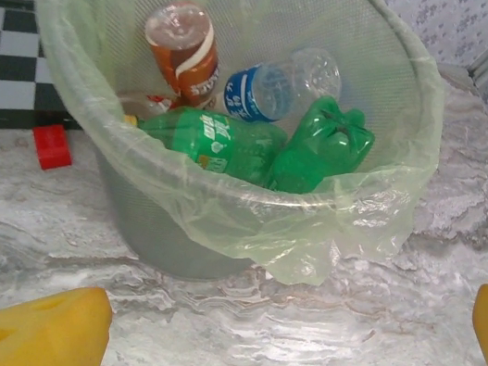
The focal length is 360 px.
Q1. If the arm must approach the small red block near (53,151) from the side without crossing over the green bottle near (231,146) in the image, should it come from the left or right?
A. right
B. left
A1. B. left

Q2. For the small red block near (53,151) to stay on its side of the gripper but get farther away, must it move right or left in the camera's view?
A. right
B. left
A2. B. left

